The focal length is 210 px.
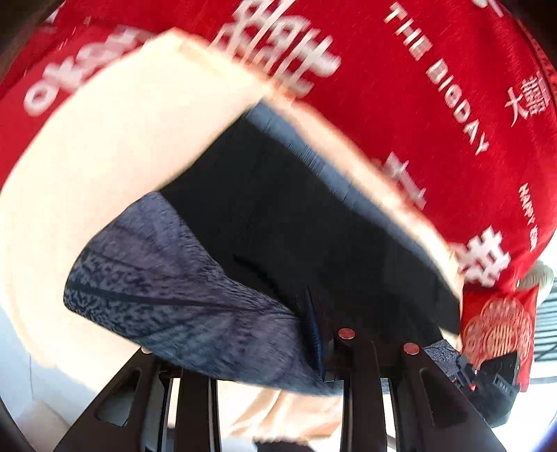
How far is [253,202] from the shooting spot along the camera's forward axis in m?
0.25

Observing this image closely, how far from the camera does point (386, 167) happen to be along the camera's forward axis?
33.9cm

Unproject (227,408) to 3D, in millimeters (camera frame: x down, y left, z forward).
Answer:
(203, 62, 193)

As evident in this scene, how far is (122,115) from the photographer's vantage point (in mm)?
180

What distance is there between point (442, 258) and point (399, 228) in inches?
9.36

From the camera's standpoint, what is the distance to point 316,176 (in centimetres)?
30.7

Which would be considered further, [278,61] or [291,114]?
[291,114]

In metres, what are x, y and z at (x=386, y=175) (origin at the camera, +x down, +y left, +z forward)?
(-0.114, -0.196, 0.351)

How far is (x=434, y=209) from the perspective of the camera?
1.238 feet

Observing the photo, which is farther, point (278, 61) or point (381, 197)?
point (381, 197)

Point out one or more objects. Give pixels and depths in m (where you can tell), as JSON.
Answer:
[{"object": "pants", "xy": [181, 289]}, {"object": "red cloth", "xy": [435, 104], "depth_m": 0.222}]

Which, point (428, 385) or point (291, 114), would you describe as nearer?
point (428, 385)

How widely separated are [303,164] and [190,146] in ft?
0.51

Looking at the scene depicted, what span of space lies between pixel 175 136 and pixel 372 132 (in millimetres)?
287

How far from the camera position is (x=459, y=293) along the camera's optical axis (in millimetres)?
550

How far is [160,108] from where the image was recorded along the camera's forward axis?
20.7 centimetres

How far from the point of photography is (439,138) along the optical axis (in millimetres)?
262

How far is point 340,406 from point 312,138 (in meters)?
0.42
